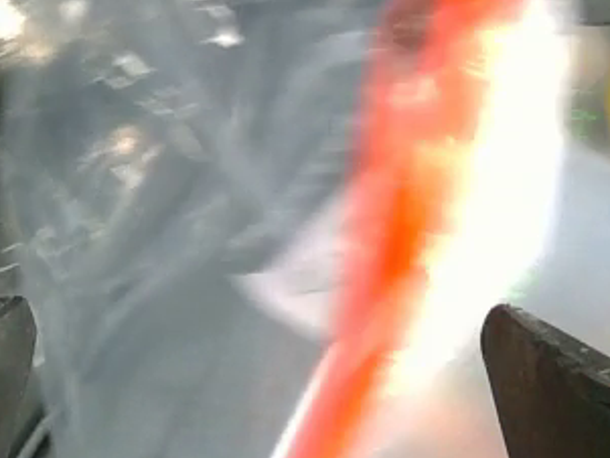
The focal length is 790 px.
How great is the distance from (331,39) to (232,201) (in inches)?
5.19

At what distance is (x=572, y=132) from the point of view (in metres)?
0.708

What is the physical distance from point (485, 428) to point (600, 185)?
0.899 feet

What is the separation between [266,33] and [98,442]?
24.7 cm

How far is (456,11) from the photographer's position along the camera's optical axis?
6.37 inches

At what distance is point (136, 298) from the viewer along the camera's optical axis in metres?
0.395

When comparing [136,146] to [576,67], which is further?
[576,67]

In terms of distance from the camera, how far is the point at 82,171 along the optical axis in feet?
1.239

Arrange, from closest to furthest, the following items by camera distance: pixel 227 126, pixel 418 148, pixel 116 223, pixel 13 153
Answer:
pixel 418 148 → pixel 13 153 → pixel 116 223 → pixel 227 126

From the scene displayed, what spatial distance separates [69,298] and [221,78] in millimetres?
151

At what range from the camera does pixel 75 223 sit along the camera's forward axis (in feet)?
1.230

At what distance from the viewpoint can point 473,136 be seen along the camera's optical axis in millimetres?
162

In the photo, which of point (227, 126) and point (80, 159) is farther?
point (227, 126)

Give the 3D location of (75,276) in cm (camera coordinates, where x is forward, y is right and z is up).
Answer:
(37.4, -11.0, -2.3)

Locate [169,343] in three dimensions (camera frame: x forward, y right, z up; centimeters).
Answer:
(40.7, -7.0, -5.9)

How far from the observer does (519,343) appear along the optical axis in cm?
13.1

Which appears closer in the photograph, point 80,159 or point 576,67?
point 80,159

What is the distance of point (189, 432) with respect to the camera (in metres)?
0.413

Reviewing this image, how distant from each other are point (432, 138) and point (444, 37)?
0.021 metres

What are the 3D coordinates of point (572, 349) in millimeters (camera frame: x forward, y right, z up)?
(116, 38, -17)

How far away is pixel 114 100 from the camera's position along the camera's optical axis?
39.2 centimetres

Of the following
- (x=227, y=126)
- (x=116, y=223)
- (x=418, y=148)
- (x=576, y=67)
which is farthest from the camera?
(x=576, y=67)

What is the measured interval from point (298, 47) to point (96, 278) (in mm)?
192
